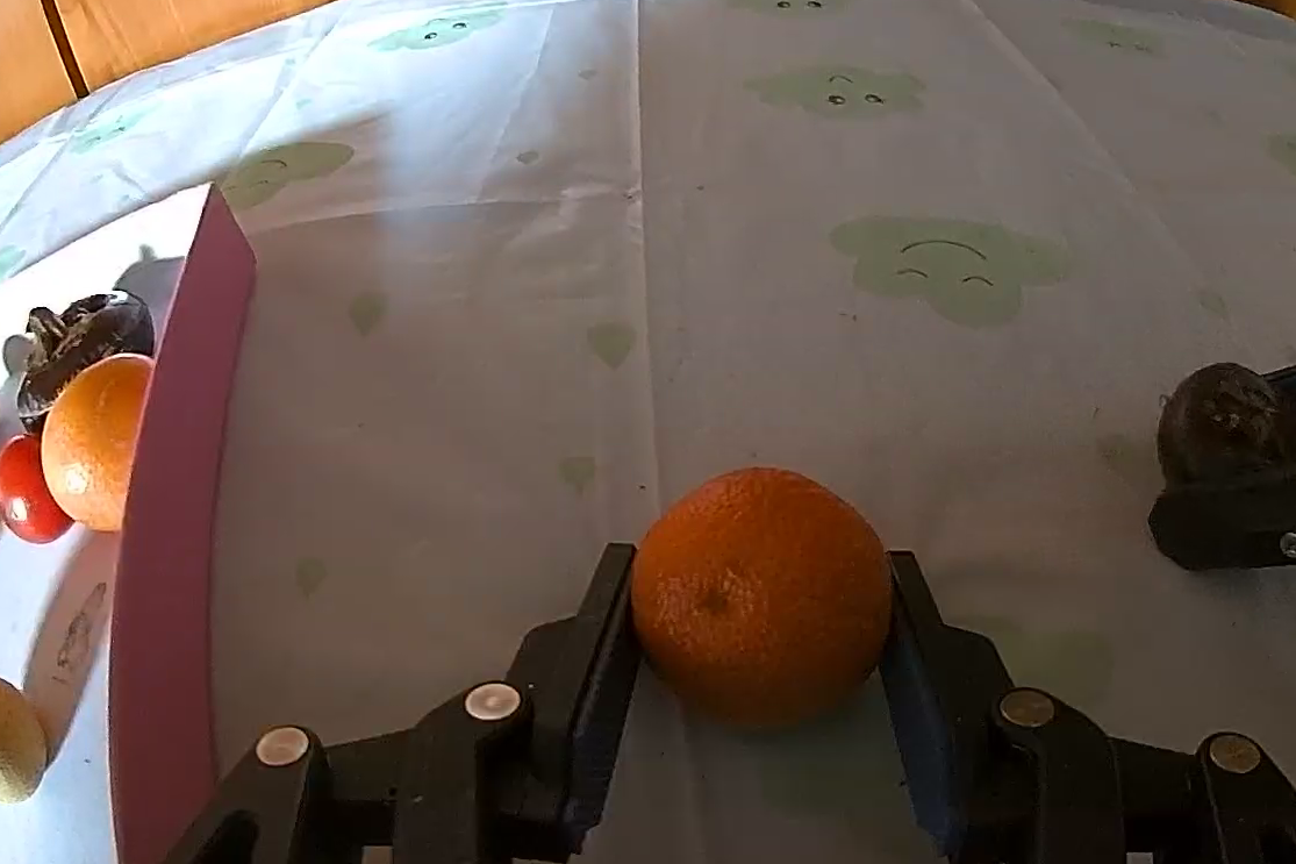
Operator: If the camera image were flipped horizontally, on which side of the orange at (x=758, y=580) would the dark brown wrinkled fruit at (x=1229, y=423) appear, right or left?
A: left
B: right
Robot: A
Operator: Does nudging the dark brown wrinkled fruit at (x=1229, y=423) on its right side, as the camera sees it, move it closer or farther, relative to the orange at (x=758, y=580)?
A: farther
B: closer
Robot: B
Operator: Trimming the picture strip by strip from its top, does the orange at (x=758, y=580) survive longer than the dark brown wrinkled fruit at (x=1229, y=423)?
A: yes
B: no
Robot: A
